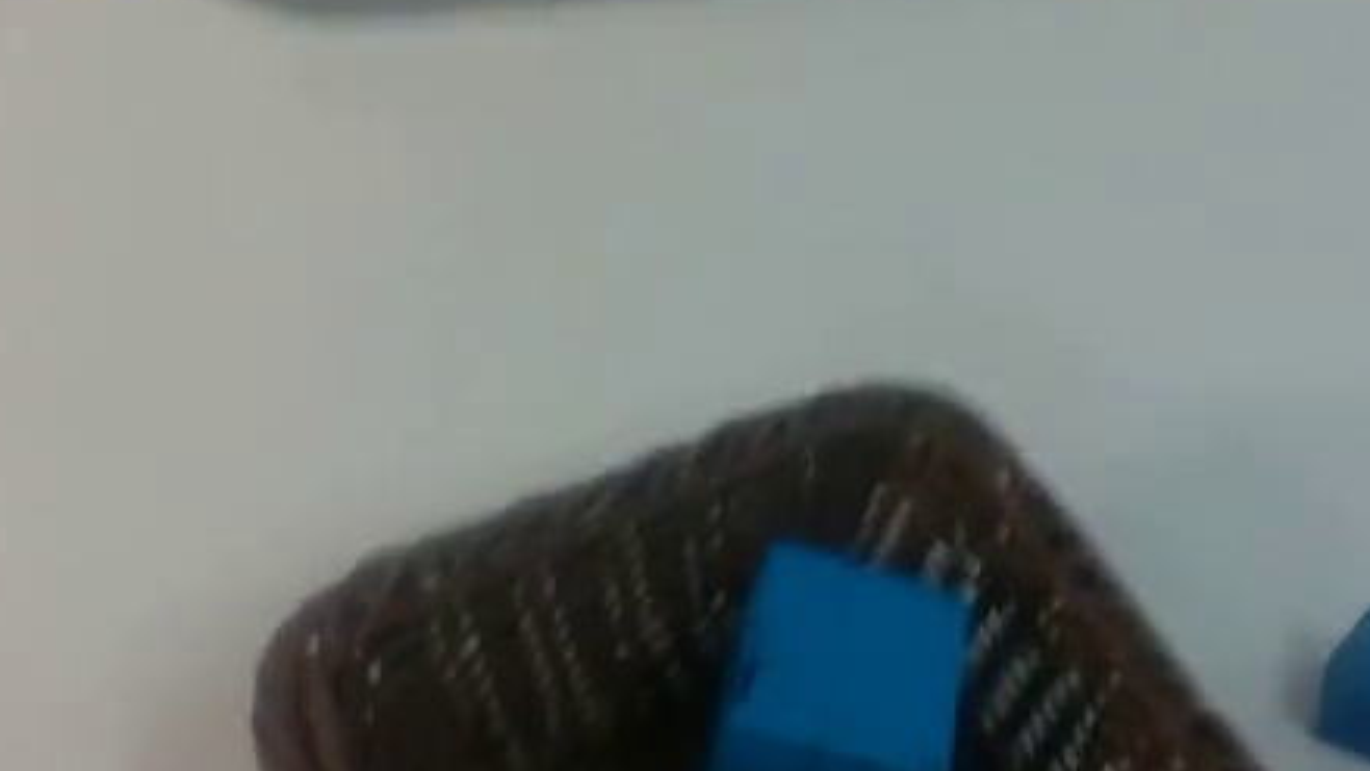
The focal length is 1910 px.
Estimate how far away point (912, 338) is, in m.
0.573
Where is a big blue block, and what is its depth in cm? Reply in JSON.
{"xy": [831, 760], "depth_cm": 40.9}
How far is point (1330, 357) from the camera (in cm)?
61.5
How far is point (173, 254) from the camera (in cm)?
52.0
